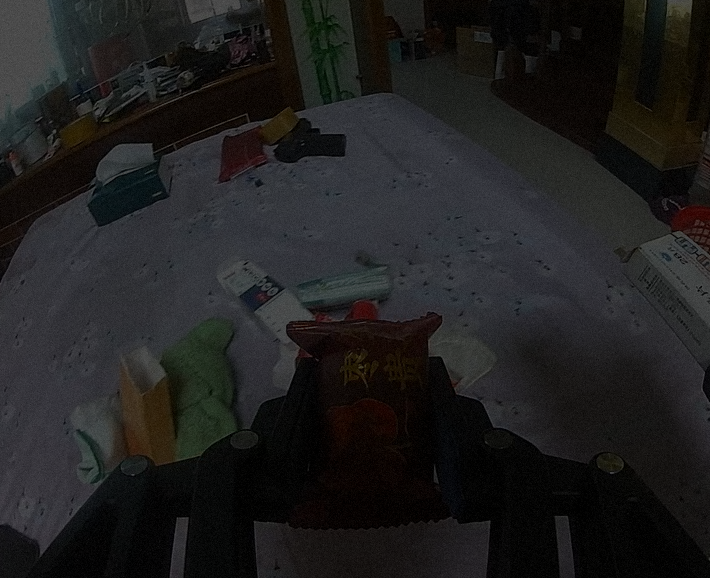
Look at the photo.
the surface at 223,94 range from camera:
790 mm
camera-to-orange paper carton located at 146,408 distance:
197 mm
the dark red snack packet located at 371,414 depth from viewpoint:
94 mm
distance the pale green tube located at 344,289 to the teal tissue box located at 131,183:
447 mm
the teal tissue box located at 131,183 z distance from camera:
509 mm
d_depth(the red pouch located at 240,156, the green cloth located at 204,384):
318 mm
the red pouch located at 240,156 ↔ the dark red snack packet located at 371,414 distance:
567 mm
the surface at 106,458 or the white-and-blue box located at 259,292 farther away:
the white-and-blue box located at 259,292
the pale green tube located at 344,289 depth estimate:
293 mm
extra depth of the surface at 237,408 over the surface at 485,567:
109 mm
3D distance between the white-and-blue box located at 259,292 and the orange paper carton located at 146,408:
146 mm
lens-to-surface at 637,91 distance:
1299 mm
